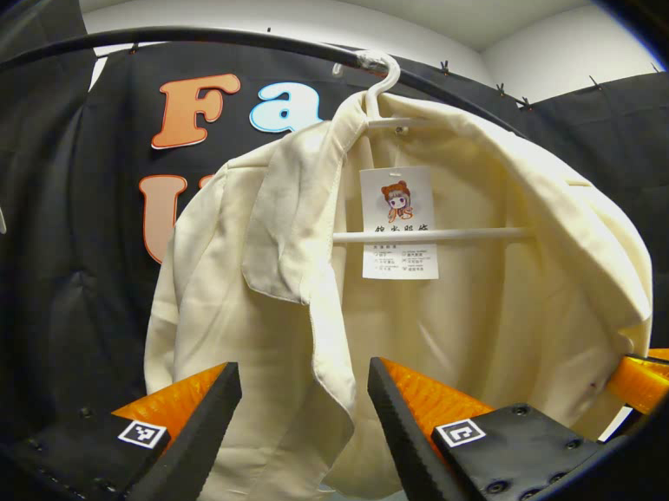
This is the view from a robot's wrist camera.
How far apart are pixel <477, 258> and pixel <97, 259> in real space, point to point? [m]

Somewhere around 0.917 m.

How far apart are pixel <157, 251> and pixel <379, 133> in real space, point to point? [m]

Somewhere around 0.726 m.

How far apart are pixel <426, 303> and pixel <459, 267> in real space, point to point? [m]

Somewhere around 0.036 m.

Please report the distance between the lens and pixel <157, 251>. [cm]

About 66.8 cm.

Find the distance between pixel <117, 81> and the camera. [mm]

That's 571 mm.

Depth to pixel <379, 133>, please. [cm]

Roughly 18.5 cm from the viewpoint.

